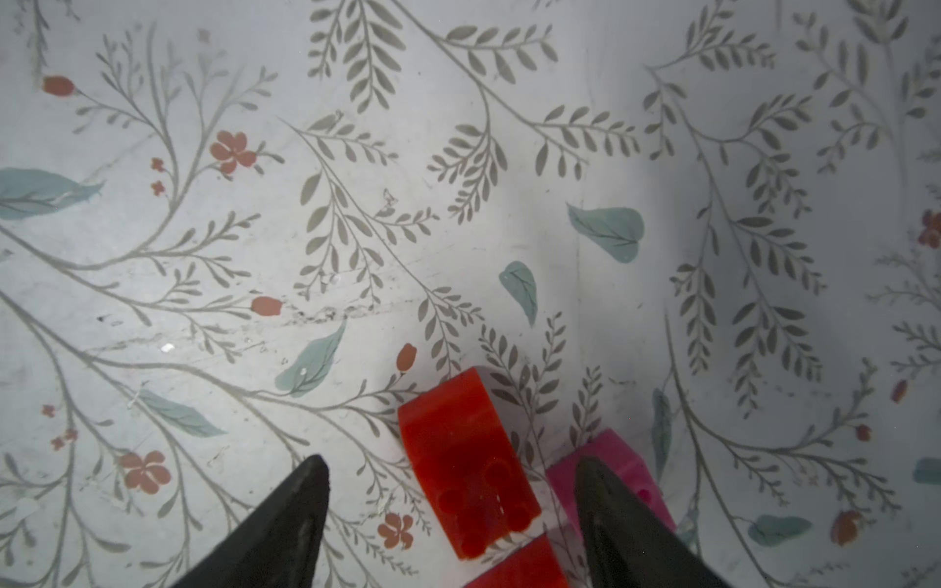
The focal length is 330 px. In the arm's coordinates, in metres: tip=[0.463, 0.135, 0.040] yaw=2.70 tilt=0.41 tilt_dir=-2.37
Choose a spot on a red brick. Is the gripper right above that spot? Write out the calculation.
Red brick: pixel (458, 433)
Where the gripper would land: (452, 452)
Offset right in the image ≈ 0.002 m
Offset up in the image ≈ 0.005 m
Image right, in the arm's axes = (cos(yaw), sin(yaw)) = (cos(2.70), sin(2.70)) = (-0.904, 0.427)
Image up, in the arm's axes = (-sin(yaw), cos(yaw)) = (-0.427, -0.904)
Move = offset right × image right + offset up × image up = 0.002 × (-0.904, 0.427) + 0.005 × (-0.427, -0.904) = (-0.004, -0.004) m
Goal = tip + move = (0.463, 0.135) + (-0.004, -0.004) = (0.459, 0.131) m
Length of the move = √((-0.004)² + (-0.004)²) = 0.006 m
Lined up (within 0.02 m)? 0.006 < 0.02, so yes
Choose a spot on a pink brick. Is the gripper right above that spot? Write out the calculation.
Pink brick: pixel (627, 457)
Where the gripper would land: (452, 452)
Offset right in the image ≈ 0.062 m
Offset up in the image ≈ -0.007 m
Image right, in the arm's axes = (cos(yaw), sin(yaw)) = (cos(2.70), sin(2.70)) = (-0.904, 0.427)
Image up, in the arm's axes = (-sin(yaw), cos(yaw)) = (-0.427, -0.904)
Move = offset right × image right + offset up × image up = 0.062 × (-0.904, 0.427) + (-0.007) × (-0.427, -0.904) = (-0.053, 0.033) m
Goal = tip + move = (0.463, 0.135) + (-0.053, 0.033) = (0.410, 0.168) m
Length of the move = √((-0.053)² + 0.033²) = 0.062 m
Lined up (within 0.02 m)? 0.062 ≥ 0.02, so no
